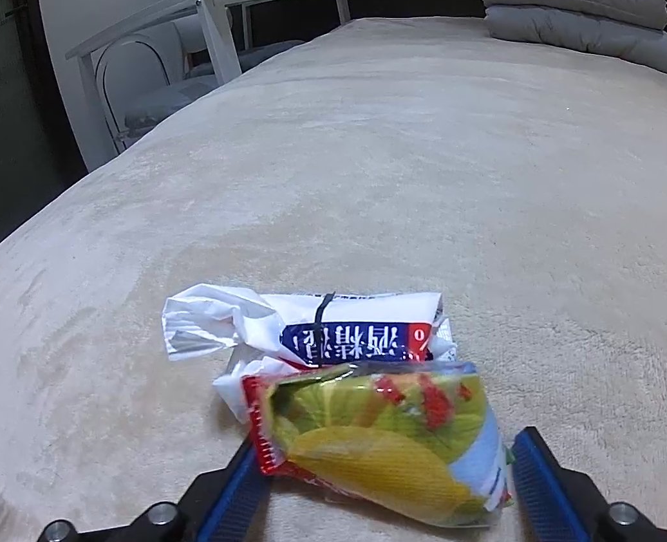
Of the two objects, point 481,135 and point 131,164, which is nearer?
point 481,135

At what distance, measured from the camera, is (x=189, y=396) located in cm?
13.5

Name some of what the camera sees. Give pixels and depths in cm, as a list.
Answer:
- crumpled white wrapper (303, 333): 10.1 cm
- yellow snack packet (394, 443): 7.7 cm
- beige bed cover (523, 198): 20.2 cm

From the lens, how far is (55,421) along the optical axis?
0.135 meters

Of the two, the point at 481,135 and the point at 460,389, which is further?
the point at 481,135

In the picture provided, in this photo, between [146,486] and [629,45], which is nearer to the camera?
[146,486]

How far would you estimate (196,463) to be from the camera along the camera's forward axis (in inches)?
4.56

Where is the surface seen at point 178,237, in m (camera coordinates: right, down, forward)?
(-0.088, -0.021, 0.212)

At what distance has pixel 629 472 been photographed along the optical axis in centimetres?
8.5

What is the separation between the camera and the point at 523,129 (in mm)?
289

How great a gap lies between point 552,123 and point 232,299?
12.90 inches

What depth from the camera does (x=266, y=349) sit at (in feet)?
0.329

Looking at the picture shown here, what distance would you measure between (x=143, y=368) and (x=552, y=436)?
0.154 meters

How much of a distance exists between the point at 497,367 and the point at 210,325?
3.66 inches

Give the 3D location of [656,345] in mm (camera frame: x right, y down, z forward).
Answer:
(125, 24, 115)

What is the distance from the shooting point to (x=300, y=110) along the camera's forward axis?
380mm

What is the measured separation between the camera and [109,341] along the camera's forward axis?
161 mm

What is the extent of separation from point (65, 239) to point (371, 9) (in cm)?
163.1
